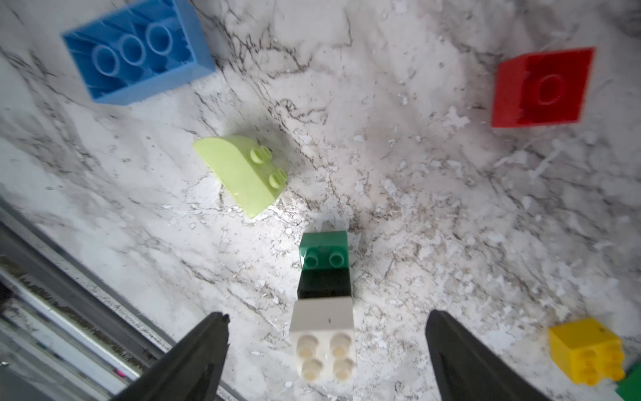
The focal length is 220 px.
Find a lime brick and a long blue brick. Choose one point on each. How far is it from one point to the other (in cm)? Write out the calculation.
Lime brick: pixel (239, 173), depth ≈ 11.9 cm
Long blue brick: pixel (139, 51), depth ≈ 12.0 cm
Gap in the image plane ≈ 8.1 cm
Depth gap = 12.0 - 11.9 = 0.1 cm
Total distance = √(gap in the image plane² + depth gap²) = √(8.1² + 0.1²) = 8.1 cm
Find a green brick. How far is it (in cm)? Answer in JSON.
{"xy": [324, 248], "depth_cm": 14.2}
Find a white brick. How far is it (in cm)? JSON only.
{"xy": [324, 322], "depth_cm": 11.0}
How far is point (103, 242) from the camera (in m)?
0.173
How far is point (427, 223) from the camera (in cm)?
15.5
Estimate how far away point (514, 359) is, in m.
0.184
